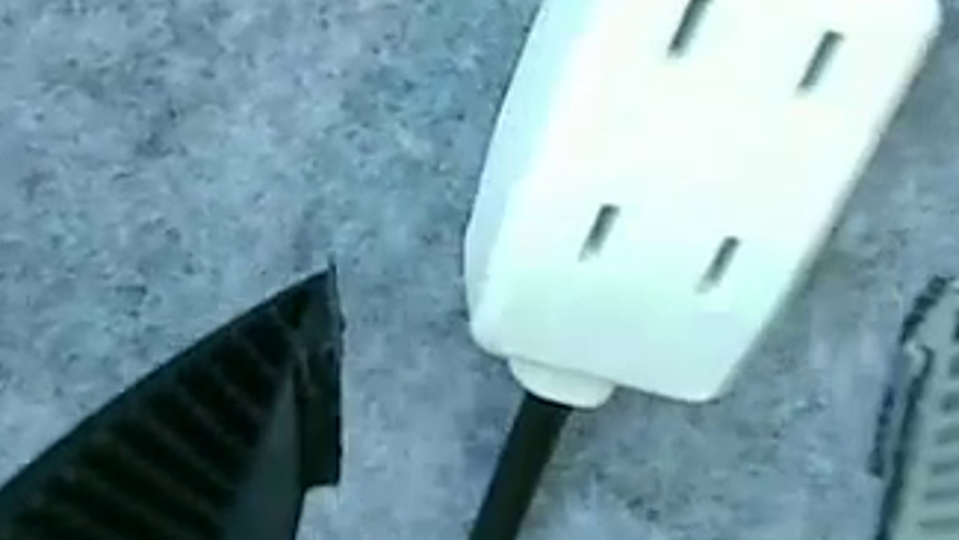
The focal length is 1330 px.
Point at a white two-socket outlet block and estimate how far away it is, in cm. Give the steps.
Position in the image: (733, 30)
Edges: (510, 82), (839, 206)
Size in the image = √((839 - 510)² + (206 - 82)²) = 352 px
Actual size ≈ 3.2 cm
Distance = focal length × actual size / size in the image = 1330 × 3.2 / 352 = 12.1 cm
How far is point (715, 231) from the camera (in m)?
0.120
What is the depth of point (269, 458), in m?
0.109
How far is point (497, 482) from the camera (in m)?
0.153
